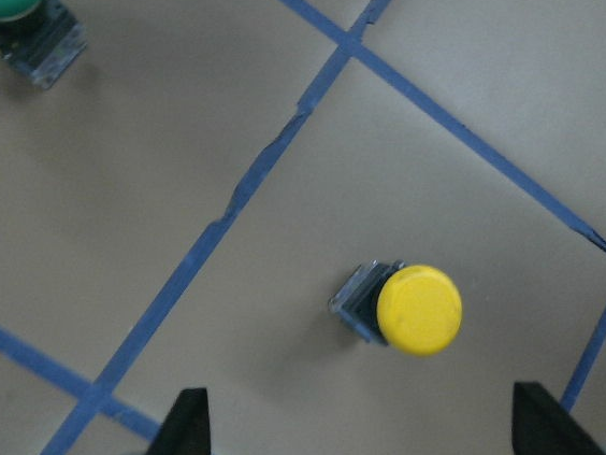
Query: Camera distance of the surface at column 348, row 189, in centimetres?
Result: 29.1 centimetres
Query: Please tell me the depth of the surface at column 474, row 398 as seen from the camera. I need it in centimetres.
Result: 30.4 centimetres
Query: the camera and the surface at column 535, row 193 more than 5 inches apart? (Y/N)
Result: Y
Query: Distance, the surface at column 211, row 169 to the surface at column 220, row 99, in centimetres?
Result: 3.9 centimetres
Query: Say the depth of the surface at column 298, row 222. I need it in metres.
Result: 0.283 metres
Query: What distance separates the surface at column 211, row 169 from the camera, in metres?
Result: 0.272 metres
